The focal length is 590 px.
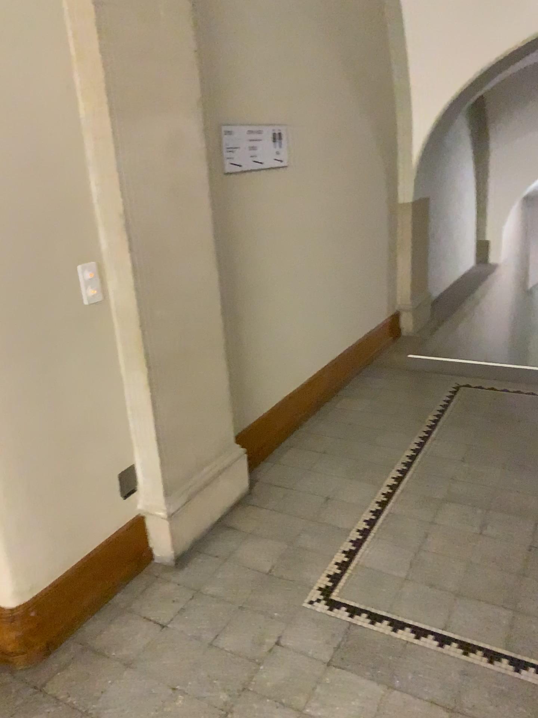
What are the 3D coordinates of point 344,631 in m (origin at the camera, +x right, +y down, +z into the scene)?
(0.27, 0.97, 2.07)

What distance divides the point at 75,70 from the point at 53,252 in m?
0.60

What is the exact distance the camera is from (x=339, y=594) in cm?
224

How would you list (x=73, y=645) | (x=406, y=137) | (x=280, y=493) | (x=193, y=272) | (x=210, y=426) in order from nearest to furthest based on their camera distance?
(x=73, y=645) → (x=193, y=272) → (x=210, y=426) → (x=280, y=493) → (x=406, y=137)

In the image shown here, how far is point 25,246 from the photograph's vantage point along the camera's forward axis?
188 centimetres

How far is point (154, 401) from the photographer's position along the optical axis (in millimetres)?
2334

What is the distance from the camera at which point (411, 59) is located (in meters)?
4.42

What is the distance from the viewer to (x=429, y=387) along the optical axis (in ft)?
13.5

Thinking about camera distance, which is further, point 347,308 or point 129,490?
point 347,308

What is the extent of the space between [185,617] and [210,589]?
165 mm

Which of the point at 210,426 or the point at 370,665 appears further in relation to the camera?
the point at 210,426

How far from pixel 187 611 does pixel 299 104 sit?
8.84 ft

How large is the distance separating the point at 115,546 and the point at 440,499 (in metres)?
1.48

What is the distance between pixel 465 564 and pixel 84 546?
1.48m

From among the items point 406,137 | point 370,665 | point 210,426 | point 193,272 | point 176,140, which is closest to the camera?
point 370,665

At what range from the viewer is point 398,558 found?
2.41 m

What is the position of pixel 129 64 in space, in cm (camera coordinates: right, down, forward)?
(-48, -98, 204)

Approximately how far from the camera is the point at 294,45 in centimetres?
327

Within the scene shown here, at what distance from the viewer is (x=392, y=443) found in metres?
3.36

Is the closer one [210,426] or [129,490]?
[129,490]

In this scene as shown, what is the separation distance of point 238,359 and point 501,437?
1.55m

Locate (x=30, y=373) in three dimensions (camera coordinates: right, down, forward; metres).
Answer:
(-0.78, 0.07, 1.95)

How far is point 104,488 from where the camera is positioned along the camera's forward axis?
2.30 m
